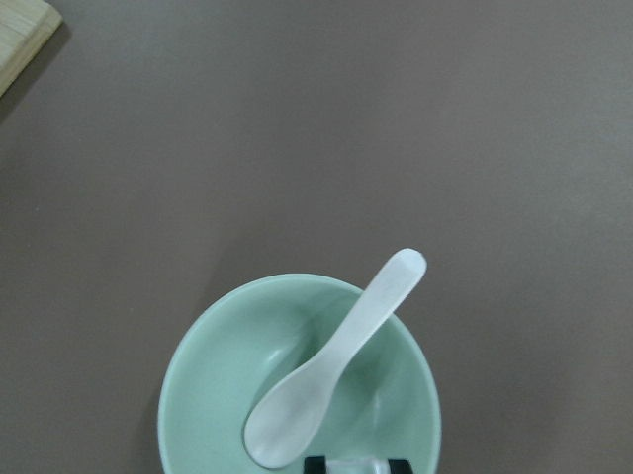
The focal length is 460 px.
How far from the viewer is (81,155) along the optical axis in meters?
0.337

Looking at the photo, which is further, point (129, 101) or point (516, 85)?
point (129, 101)

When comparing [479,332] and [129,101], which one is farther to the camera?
[129,101]

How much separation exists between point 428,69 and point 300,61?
93 millimetres

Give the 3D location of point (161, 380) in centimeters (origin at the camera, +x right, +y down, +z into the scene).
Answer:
(-9.7, 9.1, 28.5)

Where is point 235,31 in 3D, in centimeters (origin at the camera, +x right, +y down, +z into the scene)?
(-6.3, -15.7, 35.0)

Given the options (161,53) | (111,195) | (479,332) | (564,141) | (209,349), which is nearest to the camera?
(209,349)

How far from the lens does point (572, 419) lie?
0.252 metres

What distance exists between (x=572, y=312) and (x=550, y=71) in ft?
0.532

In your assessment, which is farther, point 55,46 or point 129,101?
point 55,46

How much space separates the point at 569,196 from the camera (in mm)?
285

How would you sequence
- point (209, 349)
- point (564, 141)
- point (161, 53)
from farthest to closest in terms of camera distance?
point (161, 53) > point (564, 141) > point (209, 349)

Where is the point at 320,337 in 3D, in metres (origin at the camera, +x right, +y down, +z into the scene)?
(0.002, 0.058, 0.262)

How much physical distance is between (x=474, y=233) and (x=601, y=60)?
0.496 feet

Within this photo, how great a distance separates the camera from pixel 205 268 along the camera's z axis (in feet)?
0.989

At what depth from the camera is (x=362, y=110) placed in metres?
0.319

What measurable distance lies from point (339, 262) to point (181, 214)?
11.4 centimetres

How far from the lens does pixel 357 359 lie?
25.5cm

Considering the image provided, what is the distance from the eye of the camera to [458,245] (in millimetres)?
285

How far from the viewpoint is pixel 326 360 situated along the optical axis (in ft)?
0.823

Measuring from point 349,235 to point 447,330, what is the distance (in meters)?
0.083

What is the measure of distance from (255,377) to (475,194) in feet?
0.580

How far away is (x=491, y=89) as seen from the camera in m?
0.311
